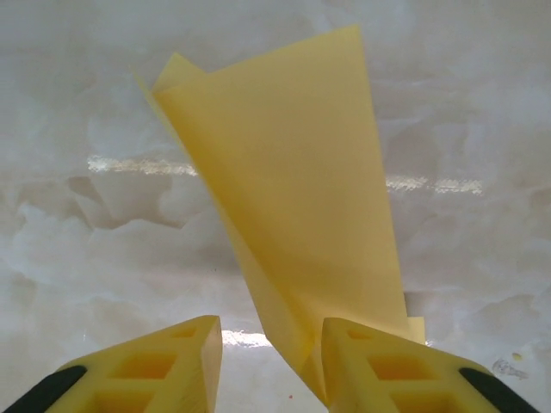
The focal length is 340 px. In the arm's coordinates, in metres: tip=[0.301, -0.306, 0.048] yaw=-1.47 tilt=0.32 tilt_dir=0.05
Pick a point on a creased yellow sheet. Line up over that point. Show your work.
Creased yellow sheet: pixel (276, 128)
Spot straight below the gripper: (271, 289)
Gap right in the picture ≈ 0.002 m
Gap up in the picture ≈ 0.058 m
Picture right, in the arm's axes = (cos(yaw), sin(yaw)) = (cos(-1.47), sin(-1.47)) = (0.101, -0.995)
Picture up, in the arm's axes = (-sin(yaw), cos(yaw)) = (0.995, 0.101)
Move = gap right * picture right + gap up * picture up = 0.002 * (0.101, -0.995) + 0.058 * (0.995, 0.101) = (0.058, 0.004) m
New position = tip + move = (0.301, -0.306) + (0.058, 0.004) = (0.359, -0.302) m
Distance to move = sqrt(0.058^2 + 0.004^2) = 0.058 m
Lined up to begin with (within 0.02 m)? 0.058 >= 0.02, so no
